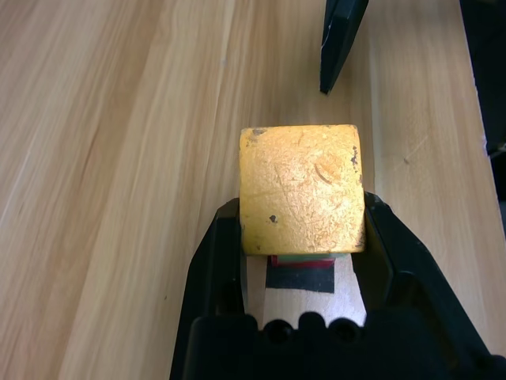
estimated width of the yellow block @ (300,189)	1.6 inches
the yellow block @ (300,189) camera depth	4.0 inches
